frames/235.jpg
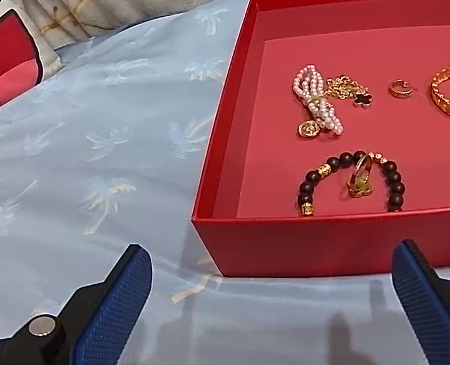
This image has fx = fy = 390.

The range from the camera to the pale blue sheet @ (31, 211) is 25.7cm.
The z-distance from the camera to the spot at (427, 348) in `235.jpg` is 8.1cm.
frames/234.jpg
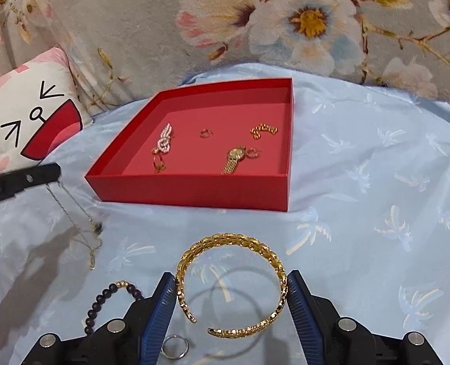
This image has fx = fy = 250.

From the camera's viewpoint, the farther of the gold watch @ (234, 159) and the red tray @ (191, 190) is the gold watch.
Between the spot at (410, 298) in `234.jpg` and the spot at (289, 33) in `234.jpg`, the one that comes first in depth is the spot at (410, 298) in `234.jpg`.
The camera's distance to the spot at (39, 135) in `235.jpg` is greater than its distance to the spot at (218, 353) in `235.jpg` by 18.3cm.
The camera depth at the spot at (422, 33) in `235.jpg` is 28.3cm.
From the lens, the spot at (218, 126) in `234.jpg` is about 38.1cm away.
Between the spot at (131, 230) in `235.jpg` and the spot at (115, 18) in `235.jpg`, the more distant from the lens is the spot at (115, 18) in `235.jpg`.
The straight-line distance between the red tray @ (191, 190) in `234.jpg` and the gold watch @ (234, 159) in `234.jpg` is 8.4cm.
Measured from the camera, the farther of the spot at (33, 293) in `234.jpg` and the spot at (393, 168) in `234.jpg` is the spot at (393, 168) in `234.jpg`.
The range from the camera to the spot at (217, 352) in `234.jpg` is 13.6cm.
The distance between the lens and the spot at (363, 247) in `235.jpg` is 14.7cm.
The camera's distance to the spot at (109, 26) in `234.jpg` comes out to 44.9cm.
